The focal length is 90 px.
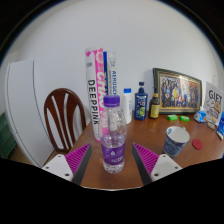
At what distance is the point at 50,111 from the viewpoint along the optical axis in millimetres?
594

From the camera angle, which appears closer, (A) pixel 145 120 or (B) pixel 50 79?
(A) pixel 145 120

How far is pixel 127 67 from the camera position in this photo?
1.905 feet

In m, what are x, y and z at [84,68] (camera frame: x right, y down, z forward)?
(-0.222, -0.341, 0.608)

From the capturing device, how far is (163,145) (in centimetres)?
31.3

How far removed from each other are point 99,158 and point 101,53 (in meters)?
0.38

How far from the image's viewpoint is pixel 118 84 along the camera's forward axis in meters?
0.64

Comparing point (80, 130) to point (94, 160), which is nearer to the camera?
point (94, 160)

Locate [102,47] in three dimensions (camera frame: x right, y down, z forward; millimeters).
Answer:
(-77, -489, 531)

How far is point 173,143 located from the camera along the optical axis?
0.20 metres

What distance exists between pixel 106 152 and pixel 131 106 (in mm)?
355

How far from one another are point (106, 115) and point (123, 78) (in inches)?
20.64

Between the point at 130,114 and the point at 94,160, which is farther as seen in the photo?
the point at 130,114

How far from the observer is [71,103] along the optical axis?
599 mm

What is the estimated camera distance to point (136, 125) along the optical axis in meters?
0.49

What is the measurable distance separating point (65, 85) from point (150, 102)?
69.7 cm

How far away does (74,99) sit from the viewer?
57.4 centimetres
